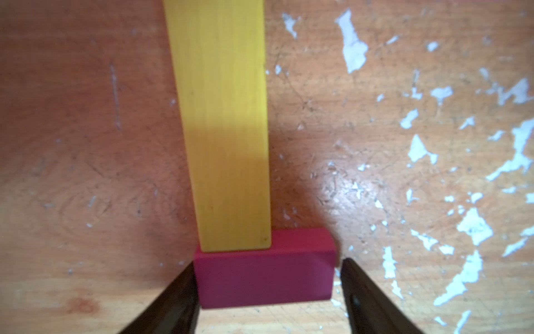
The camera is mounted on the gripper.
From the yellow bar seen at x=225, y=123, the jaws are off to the right as seen in the photo.
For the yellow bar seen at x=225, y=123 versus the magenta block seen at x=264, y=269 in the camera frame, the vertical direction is up.
